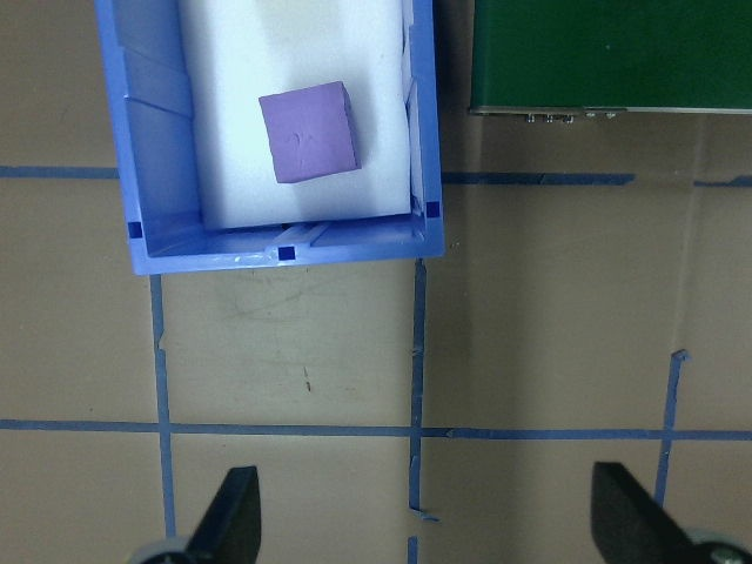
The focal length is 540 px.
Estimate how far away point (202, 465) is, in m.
0.536
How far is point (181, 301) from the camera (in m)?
0.501
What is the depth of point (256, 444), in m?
0.530
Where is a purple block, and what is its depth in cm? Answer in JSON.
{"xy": [310, 131], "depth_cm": 40.2}
